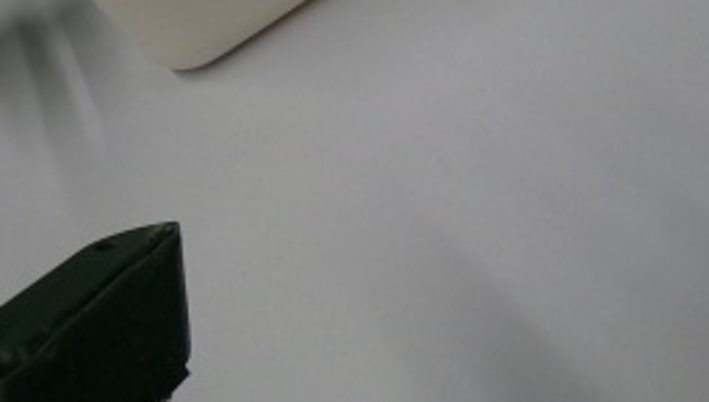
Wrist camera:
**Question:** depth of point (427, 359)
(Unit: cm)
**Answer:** Roughly 19.4 cm.

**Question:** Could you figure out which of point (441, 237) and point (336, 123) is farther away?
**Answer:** Point (336, 123).

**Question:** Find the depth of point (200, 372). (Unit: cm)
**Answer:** Roughly 22.9 cm.

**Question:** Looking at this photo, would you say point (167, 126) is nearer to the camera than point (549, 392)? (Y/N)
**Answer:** N.

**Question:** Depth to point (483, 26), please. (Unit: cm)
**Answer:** Roughly 27.9 cm.

